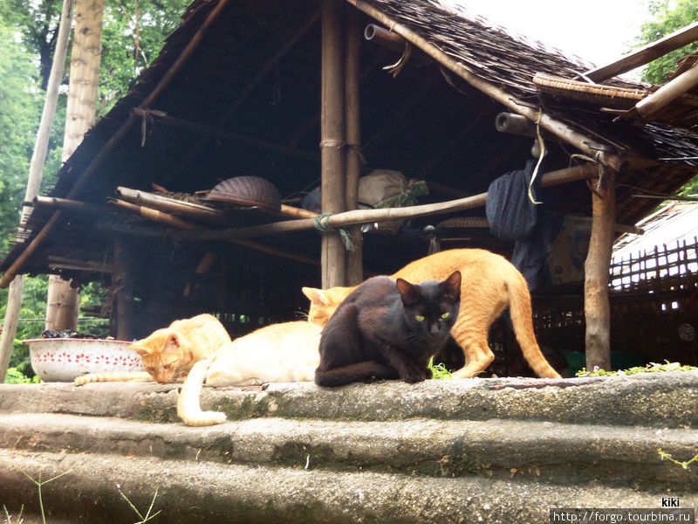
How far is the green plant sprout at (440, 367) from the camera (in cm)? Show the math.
Endpoints: (429, 370), (450, 370)
Physical size ≈ 12.5 cm
Apparent size = 450 - 429 = 21 px
Focal length ≈ 660 px
Depth = focal length · physical size / apparent size = 660 · 12.5 / 21 = 392.9 cm
